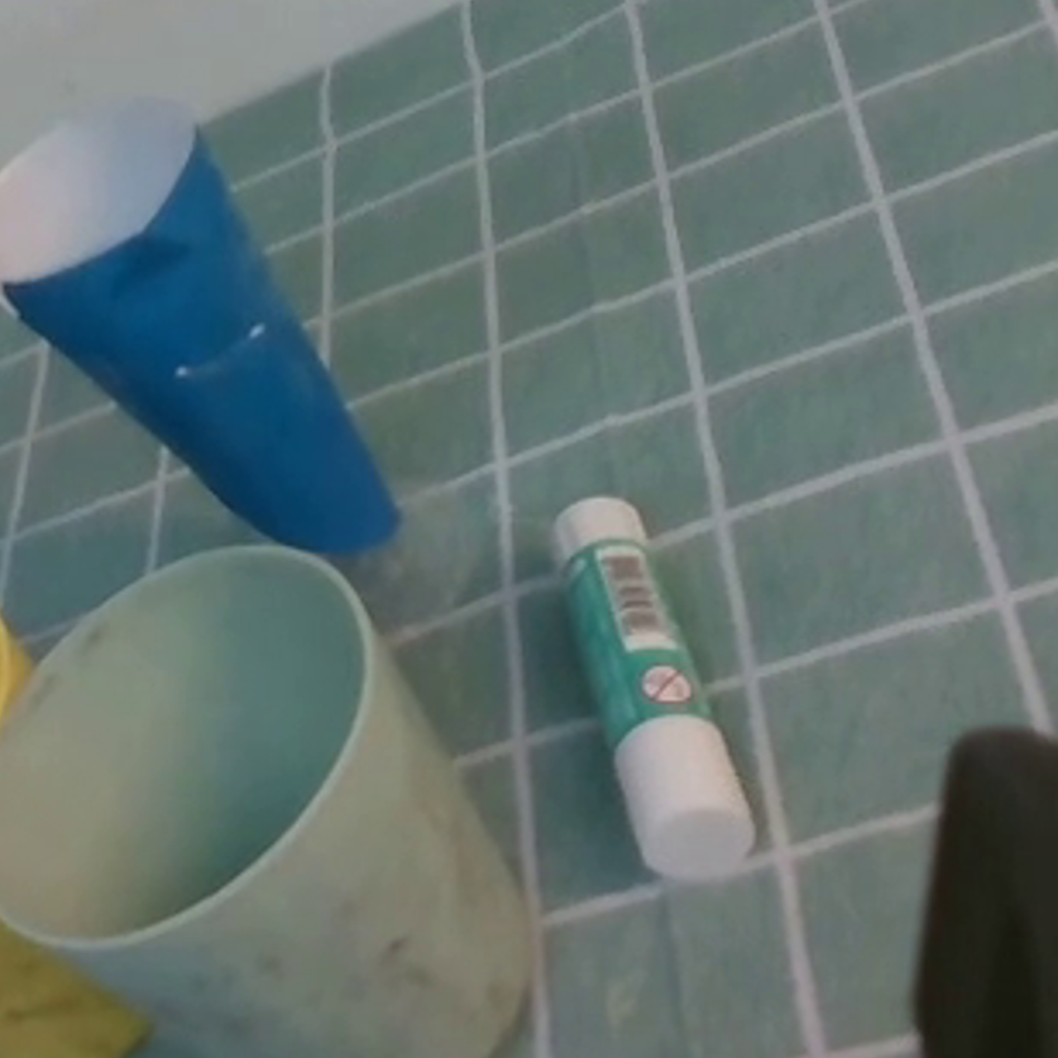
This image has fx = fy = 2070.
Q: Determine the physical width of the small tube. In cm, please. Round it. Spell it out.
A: Two centimetres.
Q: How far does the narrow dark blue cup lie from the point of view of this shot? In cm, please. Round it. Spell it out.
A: Forty-one centimetres.
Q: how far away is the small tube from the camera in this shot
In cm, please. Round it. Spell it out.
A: Thirty-six centimetres.
